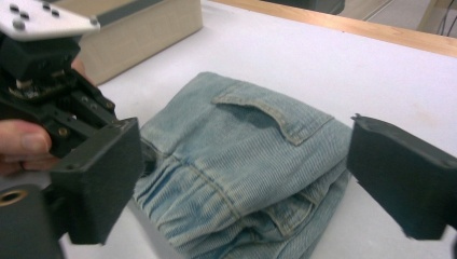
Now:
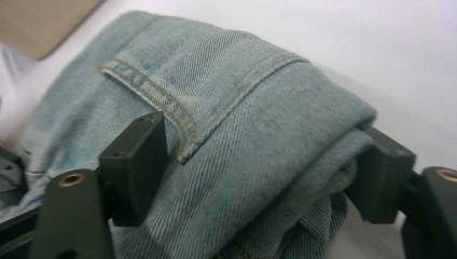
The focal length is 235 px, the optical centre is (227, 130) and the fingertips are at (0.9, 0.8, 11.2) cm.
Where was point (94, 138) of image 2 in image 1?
[209, 137]
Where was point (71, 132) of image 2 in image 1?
[191, 133]
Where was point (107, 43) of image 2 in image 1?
[210, 87]
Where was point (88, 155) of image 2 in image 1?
[202, 147]
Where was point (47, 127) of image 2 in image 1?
[169, 129]
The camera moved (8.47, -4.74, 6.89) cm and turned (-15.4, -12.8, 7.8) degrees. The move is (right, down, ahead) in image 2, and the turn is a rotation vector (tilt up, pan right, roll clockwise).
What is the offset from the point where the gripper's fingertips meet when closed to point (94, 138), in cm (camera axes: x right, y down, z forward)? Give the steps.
In image 1: (209, 137)
Lens distortion: small
With the camera's turn undone = (209, 137) rotated by (15.4, 12.8, -7.8) degrees = (259, 71)
Shift in x = 259 - 94 = 165 px
Pixels from centre = 259 - 227 = 32 px
Depth = (focal length * move right - pixels from centre * move ahead) / shift = (235 * 8.47 - 32 * 6.89) / 165 = (1990.45 - 220.48) / 165 = 1769.97 / 165 = 10.7 cm
Right of the camera = (x - centre x) * depth / focal length = (94 - 227) * 10.7 / 235 = -6.1 cm
Down from the camera = (y - centre y) * depth / focal length = (138 - 130) * 10.7 / 235 = 0.4 cm
Offset = (right, down, depth) - fingertips = (-6.1, 0.4, 10.7) - (0.9, 0.8, 11.2) = (-7.0, -0.4, -0.5) cm
Between the fingers? no
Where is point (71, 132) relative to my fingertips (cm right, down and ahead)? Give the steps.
In image 1: (191, 133)
Lens distortion: small
With the camera's turn undone = (191, 133) rotated by (15.4, 12.8, -7.8) degrees = (240, 70)
Shift in x = 240 - 71 = 169 px
Pixels from centre = 240 - 227 = 13 px
Depth = (focal length * move right - pixels from centre * move ahead) / shift = (235 * 8.47 - 13 * 6.89) / 169 = (1990.45 - 89.57) / 169 = 1900.88 / 169 = 11.2 cm
Right of the camera = (x - centre x) * depth / focal length = (71 - 227) * 11.2 / 235 = -7.4 cm
Down from the camera = (y - centre y) * depth / focal length = (132 - 130) * 11.2 / 235 = 0.1 cm
Offset = (right, down, depth) - fingertips = (-7.4, 0.1, 11.2) - (0.9, 0.8, 11.2) = (-8.3, -0.7, 0.0) cm
Between the fingers? no
